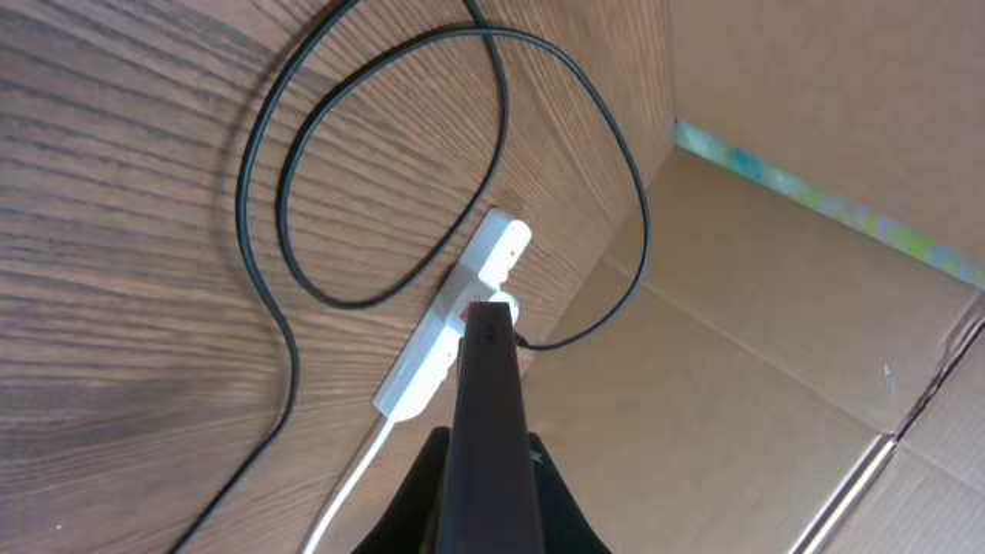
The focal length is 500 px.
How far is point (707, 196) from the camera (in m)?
0.738
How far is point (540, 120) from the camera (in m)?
0.409
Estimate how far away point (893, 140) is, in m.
0.469
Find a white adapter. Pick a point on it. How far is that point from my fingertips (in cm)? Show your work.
Where the fingertips would meet: at (488, 454), depth ~ 9.5 cm
White adapter: at (490, 256), depth ~ 41.2 cm
Ahead = object depth - fingertip depth = 41.2 - 9.5 = 31.7 cm
Right of the fingertips ~ -0.2 cm
Down from the fingertips ~ -5.1 cm
Straight-line distance = sqrt(ahead**2 + right**2 + down**2) = sqrt(31.7**2 + (-0.2)**2 + (-5.1)**2) = 32.1 cm
